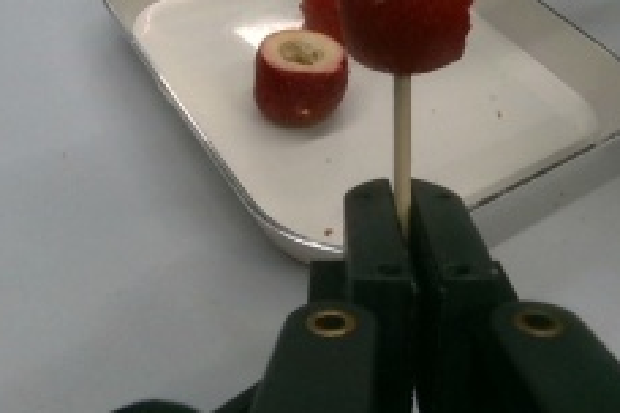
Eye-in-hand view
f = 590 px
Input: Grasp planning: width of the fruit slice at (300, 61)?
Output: 0.027 m
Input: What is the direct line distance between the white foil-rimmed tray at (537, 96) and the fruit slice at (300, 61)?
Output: 0.090 m
